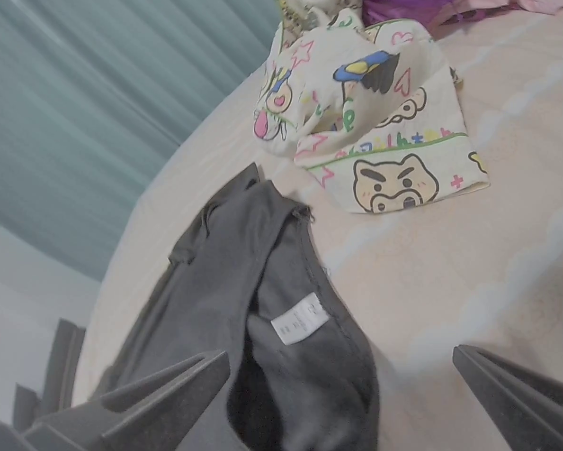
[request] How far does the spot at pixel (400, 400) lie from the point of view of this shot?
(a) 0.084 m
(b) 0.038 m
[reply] (a)
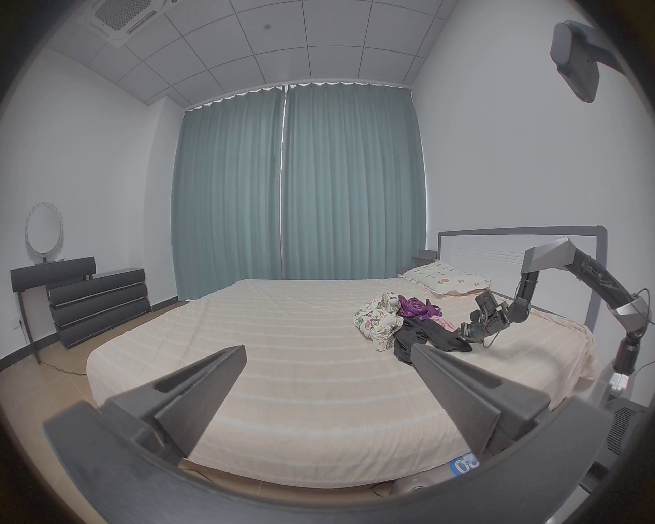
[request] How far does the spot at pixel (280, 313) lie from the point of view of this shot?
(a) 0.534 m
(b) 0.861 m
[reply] (b)
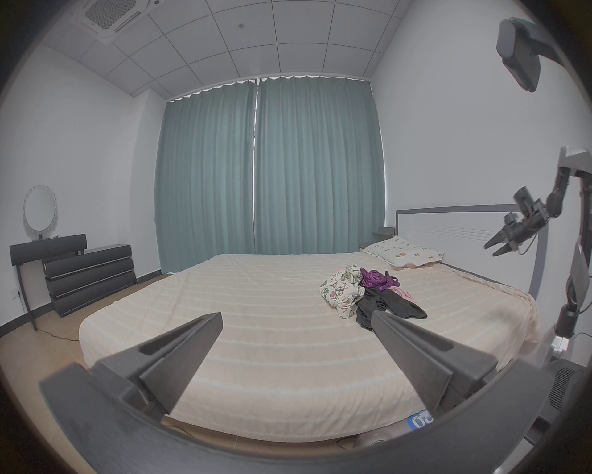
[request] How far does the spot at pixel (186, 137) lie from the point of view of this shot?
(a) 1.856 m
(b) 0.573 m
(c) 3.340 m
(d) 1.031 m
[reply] (a)
